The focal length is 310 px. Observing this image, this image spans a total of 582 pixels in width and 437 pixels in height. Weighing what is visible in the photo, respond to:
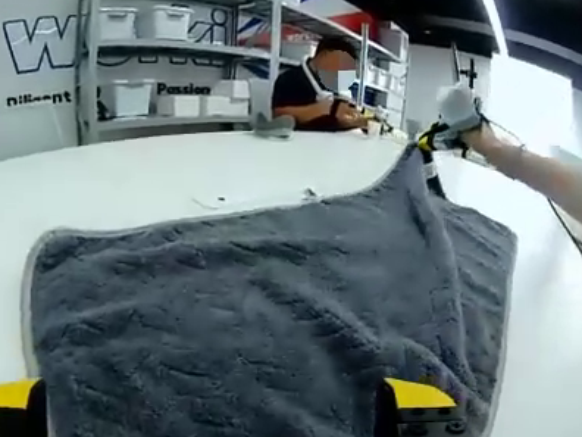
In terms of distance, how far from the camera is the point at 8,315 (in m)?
0.14

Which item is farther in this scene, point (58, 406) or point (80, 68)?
point (80, 68)

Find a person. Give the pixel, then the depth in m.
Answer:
(316,93), 1.505 m

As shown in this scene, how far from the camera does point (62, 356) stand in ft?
0.40

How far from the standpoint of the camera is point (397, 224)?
1.280 feet

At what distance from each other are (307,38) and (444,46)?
3.39 metres

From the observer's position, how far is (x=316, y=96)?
1.51 metres

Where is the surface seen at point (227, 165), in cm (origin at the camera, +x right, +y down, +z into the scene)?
(-12.4, -10.5, 59.8)

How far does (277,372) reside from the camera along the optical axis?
0.15 meters

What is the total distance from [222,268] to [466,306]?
216mm

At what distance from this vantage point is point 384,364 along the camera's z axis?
0.17m

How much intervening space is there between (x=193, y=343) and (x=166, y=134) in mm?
2737

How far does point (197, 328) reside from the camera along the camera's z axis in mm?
171

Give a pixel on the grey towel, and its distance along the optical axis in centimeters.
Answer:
(259, 345), 17.0 centimeters

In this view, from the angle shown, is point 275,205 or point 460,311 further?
point 275,205

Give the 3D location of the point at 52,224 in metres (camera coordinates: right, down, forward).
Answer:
(-0.272, 0.002, 0.280)

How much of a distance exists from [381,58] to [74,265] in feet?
16.93

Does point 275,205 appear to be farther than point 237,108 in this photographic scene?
No

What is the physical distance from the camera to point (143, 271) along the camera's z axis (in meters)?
0.21
